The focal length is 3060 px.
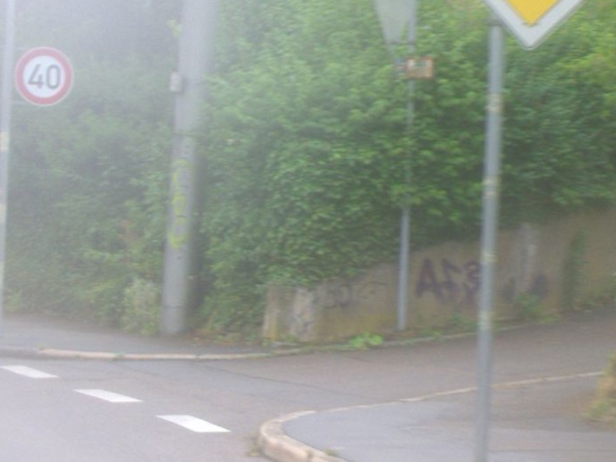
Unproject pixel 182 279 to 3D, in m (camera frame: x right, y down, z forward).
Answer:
(-1.34, 0.51, 32.91)

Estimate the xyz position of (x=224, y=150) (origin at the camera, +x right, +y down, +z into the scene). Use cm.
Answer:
(-85, -81, 3134)

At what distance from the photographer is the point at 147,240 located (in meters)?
35.1

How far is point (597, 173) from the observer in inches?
1204

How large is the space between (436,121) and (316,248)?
5.54 ft

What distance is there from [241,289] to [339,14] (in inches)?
123

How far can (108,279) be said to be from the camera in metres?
35.4

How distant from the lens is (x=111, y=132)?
36.1 metres

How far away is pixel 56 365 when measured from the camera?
27913 mm

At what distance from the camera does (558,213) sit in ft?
99.4

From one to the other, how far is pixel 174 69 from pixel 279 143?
7370 mm

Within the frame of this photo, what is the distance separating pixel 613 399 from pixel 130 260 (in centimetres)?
1343

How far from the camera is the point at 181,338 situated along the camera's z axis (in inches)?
1210

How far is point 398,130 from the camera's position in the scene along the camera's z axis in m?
29.5

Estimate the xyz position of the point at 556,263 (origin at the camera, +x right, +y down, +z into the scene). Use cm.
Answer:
(245, 32, 3044)

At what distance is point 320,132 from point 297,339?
197cm

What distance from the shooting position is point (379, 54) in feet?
98.4

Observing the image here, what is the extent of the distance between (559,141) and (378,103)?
1934 mm
